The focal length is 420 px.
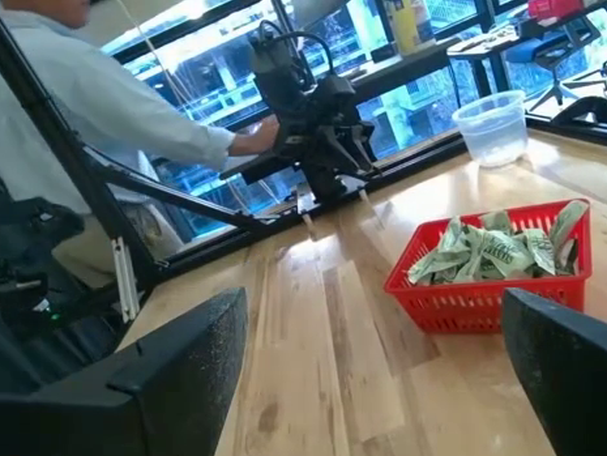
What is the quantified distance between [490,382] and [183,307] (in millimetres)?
469

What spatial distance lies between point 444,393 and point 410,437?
0.134 ft

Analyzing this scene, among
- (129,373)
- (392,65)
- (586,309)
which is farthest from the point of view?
(392,65)

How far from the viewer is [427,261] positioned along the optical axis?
366 millimetres

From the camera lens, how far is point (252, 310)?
542 mm

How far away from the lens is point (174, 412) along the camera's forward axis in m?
0.071

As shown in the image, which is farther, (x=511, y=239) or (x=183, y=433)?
(x=511, y=239)

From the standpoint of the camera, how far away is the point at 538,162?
1.844ft

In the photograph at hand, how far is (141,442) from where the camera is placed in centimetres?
6.2

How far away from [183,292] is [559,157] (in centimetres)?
59.7

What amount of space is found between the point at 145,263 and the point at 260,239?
20.4 cm

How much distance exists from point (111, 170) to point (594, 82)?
2.309 metres

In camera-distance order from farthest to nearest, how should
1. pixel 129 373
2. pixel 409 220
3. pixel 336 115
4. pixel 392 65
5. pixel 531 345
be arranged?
pixel 392 65, pixel 336 115, pixel 409 220, pixel 531 345, pixel 129 373

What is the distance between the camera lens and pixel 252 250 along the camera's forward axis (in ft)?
2.412

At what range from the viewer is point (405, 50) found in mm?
1221

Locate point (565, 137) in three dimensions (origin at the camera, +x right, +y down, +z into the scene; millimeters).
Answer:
(389, -134, 597)

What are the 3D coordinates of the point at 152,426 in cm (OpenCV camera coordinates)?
(-2.3, 3.0, 6.5)

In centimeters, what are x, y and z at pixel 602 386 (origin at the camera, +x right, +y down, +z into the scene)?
(5.1, 2.7, 6.8)

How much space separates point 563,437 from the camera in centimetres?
7.8

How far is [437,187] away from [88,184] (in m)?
0.550

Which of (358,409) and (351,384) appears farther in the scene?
(351,384)

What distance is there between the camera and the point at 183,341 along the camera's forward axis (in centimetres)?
7.8
